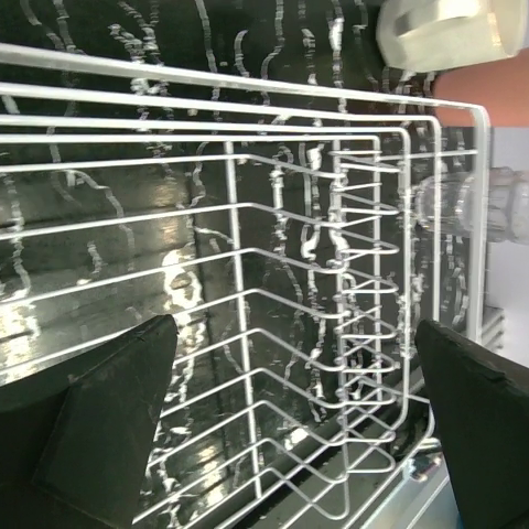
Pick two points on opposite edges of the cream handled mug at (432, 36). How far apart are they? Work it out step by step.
Actual size ≈ 12.9 cm
Edge pixels: (377, 36), (524, 36)
Apparent size = 524 - 377 = 147 px
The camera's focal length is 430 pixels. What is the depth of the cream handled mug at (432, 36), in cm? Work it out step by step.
Depth = focal length * actual size / apparent size = 430 * 12.9 / 147 = 37.7 cm
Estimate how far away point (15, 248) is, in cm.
21.0
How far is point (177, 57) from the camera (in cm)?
26.2
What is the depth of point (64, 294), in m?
0.230
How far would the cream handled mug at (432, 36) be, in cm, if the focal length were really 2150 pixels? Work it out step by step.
Depth = focal length * actual size / apparent size = 2150 * 12.9 / 147 = 188.7 cm
